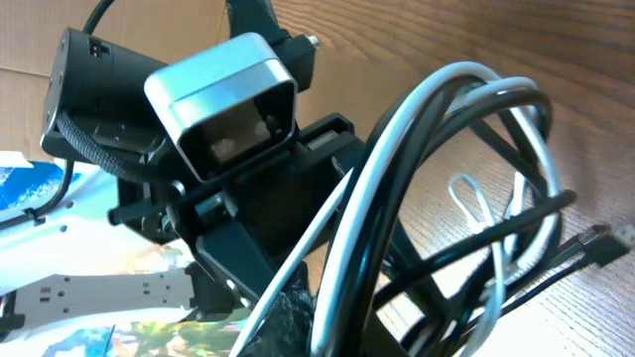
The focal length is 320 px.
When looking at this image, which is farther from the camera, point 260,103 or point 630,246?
point 630,246

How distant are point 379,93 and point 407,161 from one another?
1.175ft

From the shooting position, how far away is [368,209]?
0.222 feet

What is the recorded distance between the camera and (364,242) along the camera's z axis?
2.59 inches

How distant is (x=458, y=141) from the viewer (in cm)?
32.5

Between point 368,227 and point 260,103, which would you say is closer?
point 368,227

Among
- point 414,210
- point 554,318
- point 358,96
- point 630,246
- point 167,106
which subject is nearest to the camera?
point 167,106

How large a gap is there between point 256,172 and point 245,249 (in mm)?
35

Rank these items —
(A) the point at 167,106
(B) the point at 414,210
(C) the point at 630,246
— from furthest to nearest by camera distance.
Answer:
(B) the point at 414,210 > (C) the point at 630,246 > (A) the point at 167,106

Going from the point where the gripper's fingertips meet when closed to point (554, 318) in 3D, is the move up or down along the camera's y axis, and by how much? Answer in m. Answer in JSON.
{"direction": "down", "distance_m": 0.079}

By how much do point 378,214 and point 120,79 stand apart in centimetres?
15.3

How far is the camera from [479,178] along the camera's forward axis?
306 mm

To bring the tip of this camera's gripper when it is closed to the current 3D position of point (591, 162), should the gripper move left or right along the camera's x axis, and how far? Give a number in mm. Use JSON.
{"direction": "right", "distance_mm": 210}

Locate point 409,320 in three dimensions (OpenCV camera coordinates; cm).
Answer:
(10.7, 16.2, 36.0)

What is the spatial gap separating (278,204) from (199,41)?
0.856 m

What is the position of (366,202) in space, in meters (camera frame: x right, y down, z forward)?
(0.011, 0.005, 0.068)

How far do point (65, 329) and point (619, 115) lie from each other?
53.7cm

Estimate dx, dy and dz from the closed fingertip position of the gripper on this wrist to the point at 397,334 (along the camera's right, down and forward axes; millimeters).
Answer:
(96, 148, 276)

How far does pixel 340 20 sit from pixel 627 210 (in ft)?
1.318

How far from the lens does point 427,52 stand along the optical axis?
1.173 ft

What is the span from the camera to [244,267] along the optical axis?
0.424 ft

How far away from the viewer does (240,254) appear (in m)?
0.132

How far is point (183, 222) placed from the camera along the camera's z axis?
5.74 inches

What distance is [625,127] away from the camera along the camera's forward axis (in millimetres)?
228

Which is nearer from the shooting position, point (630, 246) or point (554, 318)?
point (630, 246)

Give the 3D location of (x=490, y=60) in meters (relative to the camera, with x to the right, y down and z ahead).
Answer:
(0.166, -0.110, 0.302)

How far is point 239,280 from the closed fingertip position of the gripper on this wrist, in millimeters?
44
